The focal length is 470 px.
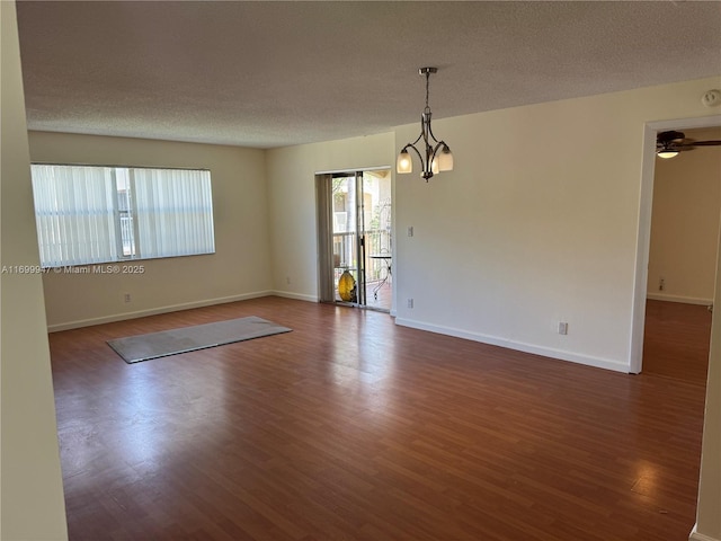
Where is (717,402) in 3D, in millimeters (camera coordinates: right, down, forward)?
(1457, 541, 1912)

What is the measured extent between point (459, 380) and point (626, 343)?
155 centimetres

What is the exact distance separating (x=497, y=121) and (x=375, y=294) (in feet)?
12.7

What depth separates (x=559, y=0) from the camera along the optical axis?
6.94 feet

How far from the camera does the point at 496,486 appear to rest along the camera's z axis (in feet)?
8.39

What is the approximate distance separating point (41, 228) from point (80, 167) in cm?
91

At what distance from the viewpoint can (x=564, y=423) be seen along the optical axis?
10.8 feet

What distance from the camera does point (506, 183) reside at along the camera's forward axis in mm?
4812

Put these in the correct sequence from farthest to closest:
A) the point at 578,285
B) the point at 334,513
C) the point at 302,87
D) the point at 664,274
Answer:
the point at 664,274 > the point at 578,285 > the point at 302,87 > the point at 334,513

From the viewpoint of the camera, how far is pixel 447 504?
2404mm

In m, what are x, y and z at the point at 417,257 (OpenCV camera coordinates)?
(0.69, -0.16, 5.70)

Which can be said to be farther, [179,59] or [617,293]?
[617,293]

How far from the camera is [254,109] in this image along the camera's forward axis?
14.7ft

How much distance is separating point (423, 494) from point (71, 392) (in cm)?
316

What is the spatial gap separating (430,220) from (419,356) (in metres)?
1.65

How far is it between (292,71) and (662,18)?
7.07 ft

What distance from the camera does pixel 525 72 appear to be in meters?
3.32

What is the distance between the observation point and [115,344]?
5371mm

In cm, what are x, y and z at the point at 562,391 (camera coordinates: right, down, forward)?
(166, 99, 383)

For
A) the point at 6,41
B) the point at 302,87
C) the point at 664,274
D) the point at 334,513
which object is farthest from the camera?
the point at 664,274

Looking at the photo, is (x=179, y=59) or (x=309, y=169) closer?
(x=179, y=59)

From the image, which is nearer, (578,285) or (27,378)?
(27,378)

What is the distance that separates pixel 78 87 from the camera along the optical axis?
3561mm
